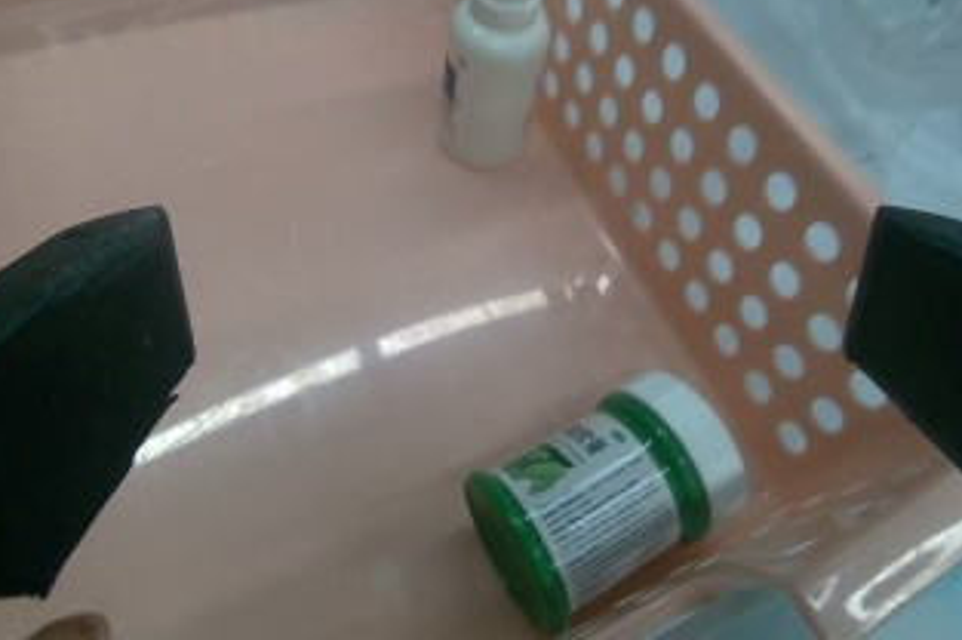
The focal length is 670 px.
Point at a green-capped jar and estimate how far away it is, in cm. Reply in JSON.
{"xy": [603, 493], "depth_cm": 14.2}
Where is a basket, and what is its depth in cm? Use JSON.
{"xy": [742, 192], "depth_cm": 16.3}
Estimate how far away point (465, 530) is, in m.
0.170
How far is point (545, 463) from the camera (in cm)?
14.8
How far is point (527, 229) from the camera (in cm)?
22.1
